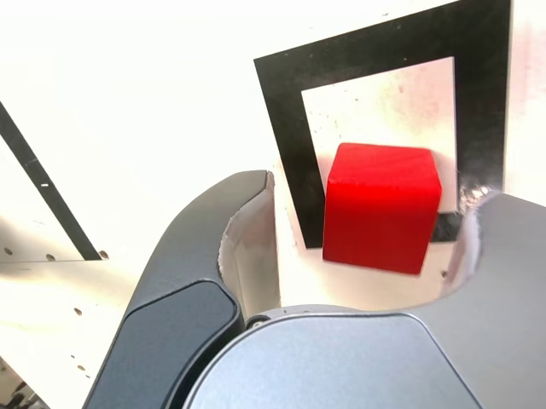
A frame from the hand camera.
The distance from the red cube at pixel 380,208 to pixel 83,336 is 34.9 cm.
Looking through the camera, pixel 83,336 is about 34.2 cm away.
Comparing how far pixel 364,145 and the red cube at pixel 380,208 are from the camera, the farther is pixel 364,145.
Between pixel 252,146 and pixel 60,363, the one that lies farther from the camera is pixel 60,363.
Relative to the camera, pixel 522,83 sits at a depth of 12.4 cm.
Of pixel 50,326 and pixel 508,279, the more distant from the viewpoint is pixel 50,326.
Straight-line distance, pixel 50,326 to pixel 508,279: 42.2 cm.
